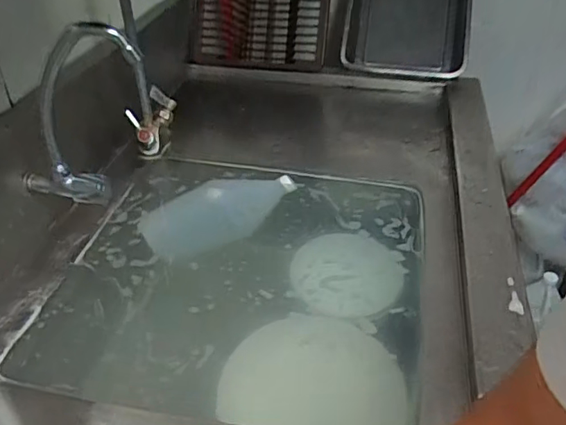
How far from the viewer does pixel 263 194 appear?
91.4 centimetres

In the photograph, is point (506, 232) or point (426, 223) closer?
point (506, 232)

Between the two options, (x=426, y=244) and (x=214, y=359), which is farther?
(x=426, y=244)

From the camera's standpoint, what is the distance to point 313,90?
124.8 cm

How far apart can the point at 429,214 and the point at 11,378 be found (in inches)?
24.18

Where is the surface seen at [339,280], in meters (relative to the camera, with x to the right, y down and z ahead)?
(0.079, 0.095, 0.731)

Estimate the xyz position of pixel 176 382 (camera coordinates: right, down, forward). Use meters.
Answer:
(-0.118, 0.188, 0.590)

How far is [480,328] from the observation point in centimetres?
61.5

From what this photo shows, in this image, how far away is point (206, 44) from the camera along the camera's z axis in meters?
1.382

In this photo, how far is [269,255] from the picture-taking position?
2.517 ft

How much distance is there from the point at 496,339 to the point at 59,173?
0.590 meters

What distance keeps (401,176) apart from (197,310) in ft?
1.501

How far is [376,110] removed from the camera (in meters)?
1.225

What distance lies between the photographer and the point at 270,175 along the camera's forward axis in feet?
3.082

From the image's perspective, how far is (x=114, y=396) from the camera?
580mm

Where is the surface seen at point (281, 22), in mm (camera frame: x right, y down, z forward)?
(-2, -489, 1362)

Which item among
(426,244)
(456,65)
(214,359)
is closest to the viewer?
(214,359)

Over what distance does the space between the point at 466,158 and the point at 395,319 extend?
15.88 inches

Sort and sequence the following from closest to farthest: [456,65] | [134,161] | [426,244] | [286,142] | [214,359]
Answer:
1. [214,359]
2. [426,244]
3. [134,161]
4. [286,142]
5. [456,65]

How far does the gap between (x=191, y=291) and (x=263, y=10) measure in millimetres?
860

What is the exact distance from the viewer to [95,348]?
635 millimetres

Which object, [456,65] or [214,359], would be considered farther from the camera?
[456,65]

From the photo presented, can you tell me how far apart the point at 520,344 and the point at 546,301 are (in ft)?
3.404
